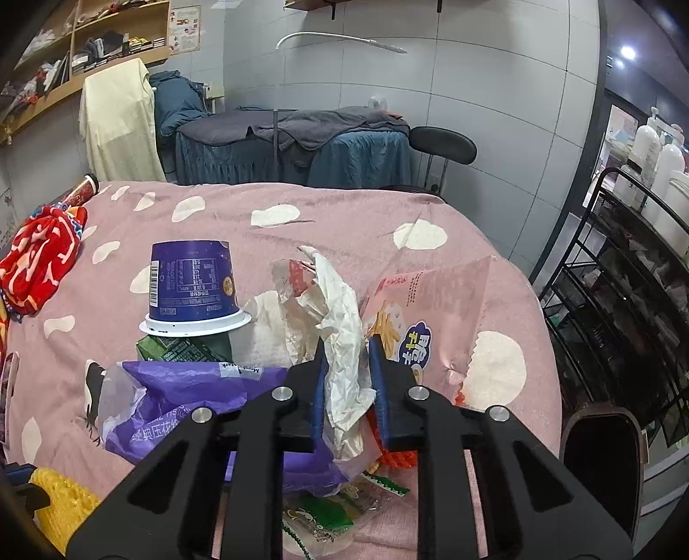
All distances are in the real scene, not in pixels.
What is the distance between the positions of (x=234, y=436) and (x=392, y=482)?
123 millimetres

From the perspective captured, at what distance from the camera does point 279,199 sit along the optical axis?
388mm

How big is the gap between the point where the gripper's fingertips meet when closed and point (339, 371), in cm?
3.4

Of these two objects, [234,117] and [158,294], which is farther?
[234,117]

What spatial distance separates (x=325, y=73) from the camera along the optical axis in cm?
127.1

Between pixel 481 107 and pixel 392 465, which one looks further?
pixel 481 107

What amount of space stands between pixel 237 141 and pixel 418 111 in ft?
2.788

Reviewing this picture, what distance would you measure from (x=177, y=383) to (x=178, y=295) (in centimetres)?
6.1

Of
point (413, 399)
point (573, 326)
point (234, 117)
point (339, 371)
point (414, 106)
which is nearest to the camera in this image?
point (413, 399)

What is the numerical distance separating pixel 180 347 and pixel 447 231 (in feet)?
0.979

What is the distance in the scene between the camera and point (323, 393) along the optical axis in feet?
0.278

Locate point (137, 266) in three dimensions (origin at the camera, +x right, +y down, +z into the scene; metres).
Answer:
(-0.306, -0.019, 0.294)

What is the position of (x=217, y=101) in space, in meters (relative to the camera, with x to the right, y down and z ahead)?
(-1.372, -1.855, 2.056)

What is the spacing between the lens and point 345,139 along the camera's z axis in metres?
0.790

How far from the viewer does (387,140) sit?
3.021 feet

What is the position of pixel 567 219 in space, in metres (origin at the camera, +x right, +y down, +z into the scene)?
(0.944, -0.257, 0.836)

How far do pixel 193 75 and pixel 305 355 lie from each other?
9.997ft

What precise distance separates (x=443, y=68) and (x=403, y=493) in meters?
1.368

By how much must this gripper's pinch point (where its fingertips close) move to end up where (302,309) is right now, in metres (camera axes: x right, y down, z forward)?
(-0.030, -0.017, 0.037)

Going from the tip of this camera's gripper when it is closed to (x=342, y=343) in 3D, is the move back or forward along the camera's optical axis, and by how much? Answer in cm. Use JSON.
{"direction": "back", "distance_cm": 2.8}

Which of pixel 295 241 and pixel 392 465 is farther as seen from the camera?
pixel 295 241

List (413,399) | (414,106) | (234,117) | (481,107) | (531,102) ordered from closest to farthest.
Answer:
(413,399), (531,102), (481,107), (414,106), (234,117)

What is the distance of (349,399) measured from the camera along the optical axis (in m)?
0.091

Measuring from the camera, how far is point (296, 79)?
56.81 inches

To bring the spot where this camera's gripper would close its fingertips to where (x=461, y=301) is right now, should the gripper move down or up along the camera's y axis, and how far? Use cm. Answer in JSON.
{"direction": "up", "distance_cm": 2.6}

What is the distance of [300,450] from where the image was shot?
6.4 centimetres

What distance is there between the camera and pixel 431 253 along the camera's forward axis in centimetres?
27.0
